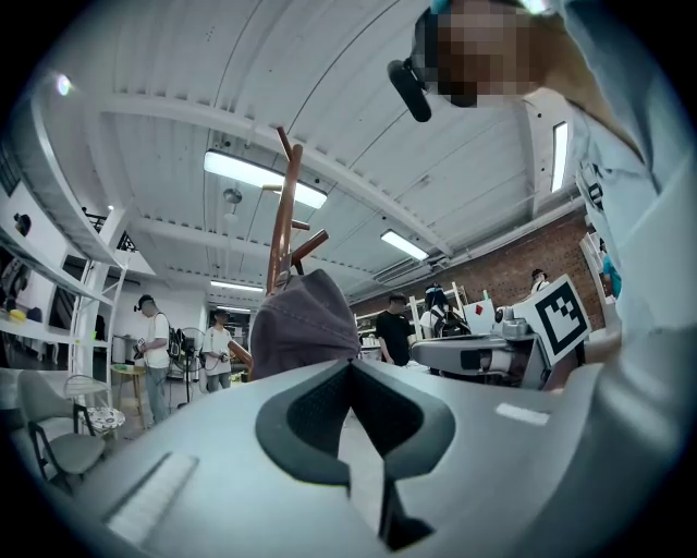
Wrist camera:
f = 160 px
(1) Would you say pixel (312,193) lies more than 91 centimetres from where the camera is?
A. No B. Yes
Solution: B
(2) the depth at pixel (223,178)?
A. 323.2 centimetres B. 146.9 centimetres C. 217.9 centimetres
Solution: B
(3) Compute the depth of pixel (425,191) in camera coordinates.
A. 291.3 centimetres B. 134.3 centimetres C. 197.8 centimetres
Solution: C
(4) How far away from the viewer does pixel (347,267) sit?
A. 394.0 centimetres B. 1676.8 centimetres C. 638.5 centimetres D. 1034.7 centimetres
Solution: A
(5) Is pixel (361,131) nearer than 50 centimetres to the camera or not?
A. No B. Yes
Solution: A
